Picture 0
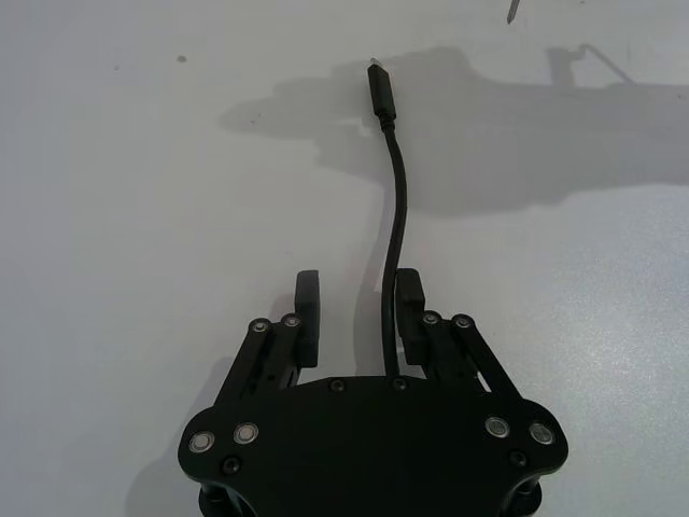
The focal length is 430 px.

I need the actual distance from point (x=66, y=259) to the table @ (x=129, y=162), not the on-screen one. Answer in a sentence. Between point (x=66, y=259) and the table @ (x=129, y=162), the distance is 58 millimetres.
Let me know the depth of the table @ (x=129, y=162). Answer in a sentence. Relative to the camera, the table @ (x=129, y=162) sits at a depth of 221 millimetres.
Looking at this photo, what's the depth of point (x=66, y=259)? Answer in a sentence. Along the camera's viewing axis, point (x=66, y=259) is 200 millimetres out.
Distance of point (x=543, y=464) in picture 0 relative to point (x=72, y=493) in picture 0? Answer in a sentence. A straight line from point (x=72, y=493) in picture 0 to point (x=543, y=464) in picture 0 would be 172 millimetres long.
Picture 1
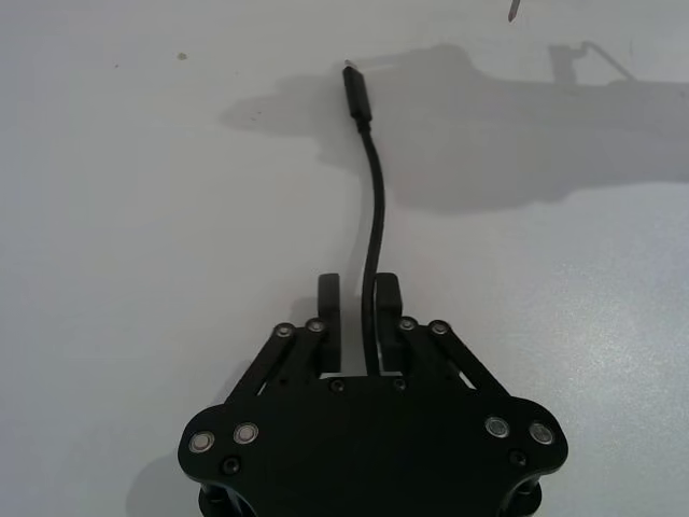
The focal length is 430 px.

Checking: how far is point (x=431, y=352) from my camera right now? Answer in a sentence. Relative to the camera, point (x=431, y=352) sits at a depth of 143 millimetres.
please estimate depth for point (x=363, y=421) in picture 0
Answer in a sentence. The z-distance from the camera to point (x=363, y=421) in picture 0 is 106 millimetres.
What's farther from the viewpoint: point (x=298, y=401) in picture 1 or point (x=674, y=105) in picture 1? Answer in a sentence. Of the two, point (x=298, y=401) in picture 1 and point (x=674, y=105) in picture 1, the farther is point (x=674, y=105) in picture 1.
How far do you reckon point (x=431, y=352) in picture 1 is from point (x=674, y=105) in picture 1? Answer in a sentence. The Euclidean distance from point (x=431, y=352) in picture 1 to point (x=674, y=105) in picture 1 measures 216 millimetres.
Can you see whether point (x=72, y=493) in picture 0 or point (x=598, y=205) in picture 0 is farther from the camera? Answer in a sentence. Of point (x=72, y=493) in picture 0 and point (x=598, y=205) in picture 0, the one farther from the camera is point (x=598, y=205) in picture 0.
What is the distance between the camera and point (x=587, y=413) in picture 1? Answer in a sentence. Along the camera's viewing axis, point (x=587, y=413) in picture 1 is 168 millimetres out.
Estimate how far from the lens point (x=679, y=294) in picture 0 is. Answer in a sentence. Seen from the camera, point (x=679, y=294) in picture 0 lies at a depth of 190 millimetres.
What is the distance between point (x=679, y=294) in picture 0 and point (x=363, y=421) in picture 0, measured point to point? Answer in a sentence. Measured point to point, point (x=679, y=294) in picture 0 and point (x=363, y=421) in picture 0 are 172 millimetres apart.
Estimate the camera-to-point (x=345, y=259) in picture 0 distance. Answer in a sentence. The distance from the camera to point (x=345, y=259) in picture 0 is 196 millimetres.
